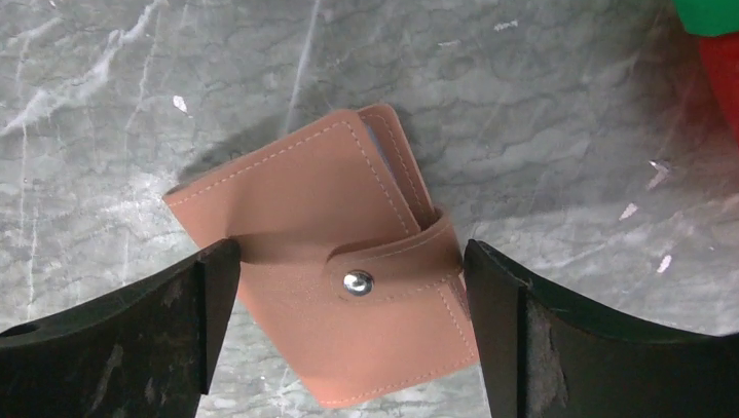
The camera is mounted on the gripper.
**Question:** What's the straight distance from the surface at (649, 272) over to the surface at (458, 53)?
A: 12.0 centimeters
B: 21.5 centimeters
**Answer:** A: 12.0 centimeters

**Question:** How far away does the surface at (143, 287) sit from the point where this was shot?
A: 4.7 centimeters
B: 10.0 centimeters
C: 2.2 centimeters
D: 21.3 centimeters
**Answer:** B: 10.0 centimeters

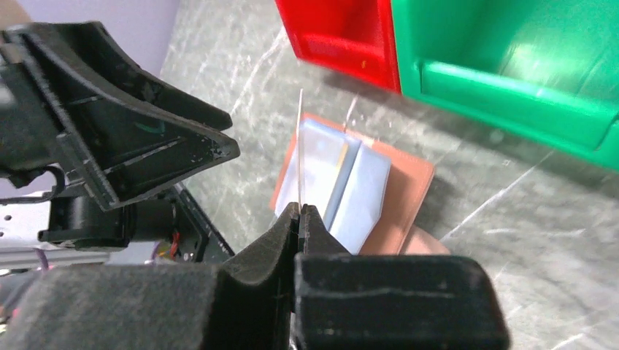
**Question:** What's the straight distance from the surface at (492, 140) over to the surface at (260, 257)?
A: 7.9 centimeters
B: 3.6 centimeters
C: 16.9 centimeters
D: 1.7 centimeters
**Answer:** C: 16.9 centimeters

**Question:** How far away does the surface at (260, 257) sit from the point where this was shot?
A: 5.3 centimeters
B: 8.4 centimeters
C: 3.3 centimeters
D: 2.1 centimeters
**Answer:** B: 8.4 centimeters

